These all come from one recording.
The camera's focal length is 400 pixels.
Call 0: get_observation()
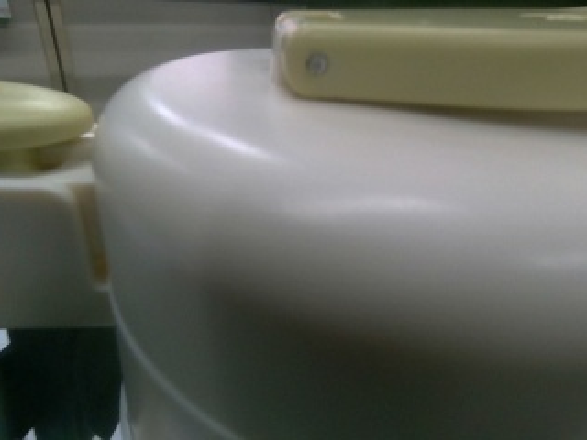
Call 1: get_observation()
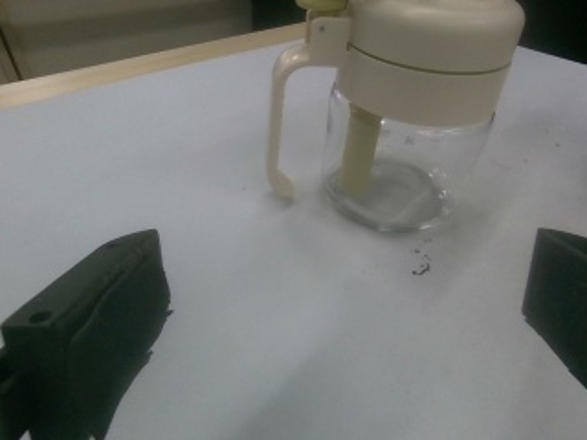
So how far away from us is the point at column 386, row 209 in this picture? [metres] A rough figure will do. 0.2 m
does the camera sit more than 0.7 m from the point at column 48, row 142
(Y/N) N
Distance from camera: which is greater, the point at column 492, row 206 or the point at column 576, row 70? the point at column 576, row 70
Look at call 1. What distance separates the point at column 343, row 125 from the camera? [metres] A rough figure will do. 0.2 m
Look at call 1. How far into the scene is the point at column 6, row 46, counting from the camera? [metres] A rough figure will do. 1.2 m
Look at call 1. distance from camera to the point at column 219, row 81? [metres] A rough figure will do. 0.4 m
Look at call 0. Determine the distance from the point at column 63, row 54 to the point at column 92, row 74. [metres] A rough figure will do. 0.1 m
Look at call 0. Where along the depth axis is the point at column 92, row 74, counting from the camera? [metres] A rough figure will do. 1.3 m
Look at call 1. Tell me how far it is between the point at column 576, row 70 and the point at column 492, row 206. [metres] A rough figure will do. 0.3 m
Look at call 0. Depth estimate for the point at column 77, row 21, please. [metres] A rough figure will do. 1.2 m
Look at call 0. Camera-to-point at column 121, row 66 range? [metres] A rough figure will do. 1.3 m
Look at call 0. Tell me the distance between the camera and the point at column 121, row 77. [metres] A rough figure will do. 1.3 m
